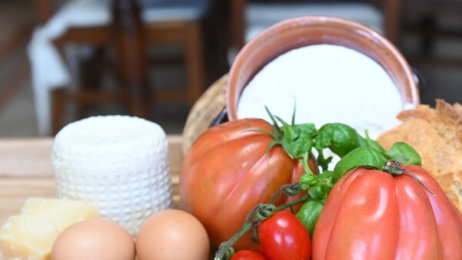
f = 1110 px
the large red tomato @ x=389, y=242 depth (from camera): 27.9 inches
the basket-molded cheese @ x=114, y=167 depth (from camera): 31.7 inches
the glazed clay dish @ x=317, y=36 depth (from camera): 35.8 inches
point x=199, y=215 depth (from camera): 31.0 inches
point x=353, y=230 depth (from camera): 28.0 inches
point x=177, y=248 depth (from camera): 29.5 inches
